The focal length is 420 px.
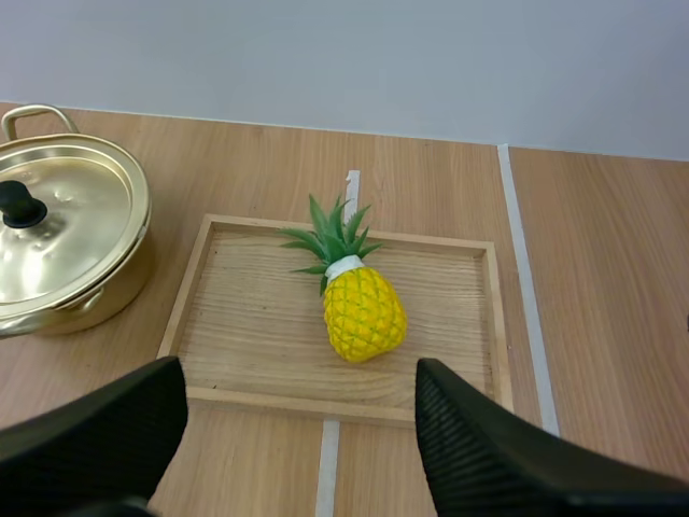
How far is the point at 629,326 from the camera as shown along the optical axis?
0.356 meters

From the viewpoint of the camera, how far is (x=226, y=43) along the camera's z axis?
1.269 feet

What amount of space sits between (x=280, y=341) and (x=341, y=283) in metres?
0.075

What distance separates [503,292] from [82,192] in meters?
0.354

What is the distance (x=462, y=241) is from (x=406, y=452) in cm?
17.9

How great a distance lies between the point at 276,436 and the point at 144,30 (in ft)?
1.226

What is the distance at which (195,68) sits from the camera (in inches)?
16.24

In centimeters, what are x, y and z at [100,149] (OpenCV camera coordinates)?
(-20.2, -9.2, 34.0)

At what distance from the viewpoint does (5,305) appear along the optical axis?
10.43 inches

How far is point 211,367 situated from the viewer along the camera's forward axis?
31.7 cm

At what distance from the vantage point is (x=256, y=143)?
17.81 inches

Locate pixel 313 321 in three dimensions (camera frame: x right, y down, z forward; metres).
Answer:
(-0.027, 0.048, 0.339)

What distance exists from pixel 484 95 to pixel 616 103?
129 millimetres

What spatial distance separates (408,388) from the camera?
1.031 feet

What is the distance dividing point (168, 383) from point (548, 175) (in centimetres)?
44.2

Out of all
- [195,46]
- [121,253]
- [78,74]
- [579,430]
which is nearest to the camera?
[121,253]

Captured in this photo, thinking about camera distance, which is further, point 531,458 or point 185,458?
point 185,458

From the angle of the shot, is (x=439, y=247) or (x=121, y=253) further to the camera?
(x=439, y=247)

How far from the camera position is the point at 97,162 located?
0.340 meters

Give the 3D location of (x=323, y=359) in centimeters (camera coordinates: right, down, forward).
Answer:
(-1.9, 7.5, 32.4)

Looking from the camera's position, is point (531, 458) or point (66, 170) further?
point (66, 170)

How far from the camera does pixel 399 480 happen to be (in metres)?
0.289

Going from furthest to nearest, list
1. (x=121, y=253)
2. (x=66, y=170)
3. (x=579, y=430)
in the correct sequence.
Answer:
1. (x=66, y=170)
2. (x=579, y=430)
3. (x=121, y=253)
